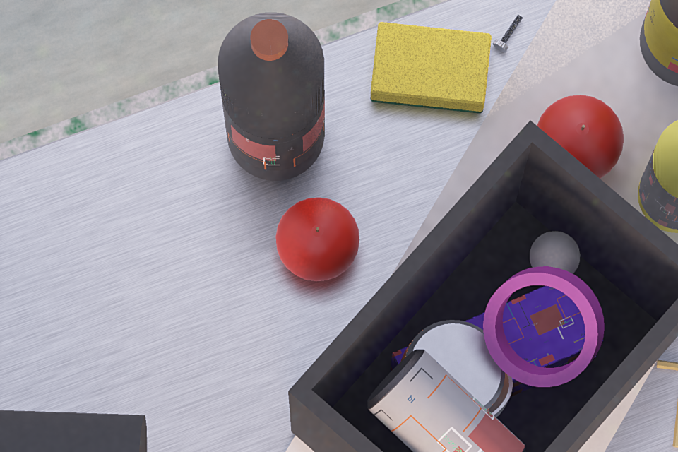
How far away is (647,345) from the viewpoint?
241.2 centimetres

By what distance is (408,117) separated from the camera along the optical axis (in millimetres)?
2682

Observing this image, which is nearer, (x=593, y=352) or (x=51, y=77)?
(x=593, y=352)

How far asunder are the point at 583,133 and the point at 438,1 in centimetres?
97.5

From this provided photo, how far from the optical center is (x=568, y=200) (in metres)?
2.517

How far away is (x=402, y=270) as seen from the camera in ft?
7.955

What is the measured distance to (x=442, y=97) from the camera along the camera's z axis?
2651mm

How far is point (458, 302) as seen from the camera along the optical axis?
2640 mm

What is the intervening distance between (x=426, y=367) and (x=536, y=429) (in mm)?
252

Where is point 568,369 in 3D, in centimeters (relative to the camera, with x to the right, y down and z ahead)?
(18.8, 11.7, 244.1)

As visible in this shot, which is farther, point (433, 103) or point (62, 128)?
point (62, 128)

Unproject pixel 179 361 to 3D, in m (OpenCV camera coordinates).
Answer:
(-0.141, 0.119, 2.634)

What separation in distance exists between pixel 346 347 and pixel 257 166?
27.4 centimetres

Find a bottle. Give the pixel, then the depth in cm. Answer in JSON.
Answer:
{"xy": [272, 95], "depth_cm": 242.4}

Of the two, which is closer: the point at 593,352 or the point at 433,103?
the point at 593,352

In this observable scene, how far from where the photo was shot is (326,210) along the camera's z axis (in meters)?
2.599

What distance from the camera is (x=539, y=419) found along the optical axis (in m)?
2.618

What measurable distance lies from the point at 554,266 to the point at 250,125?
284mm
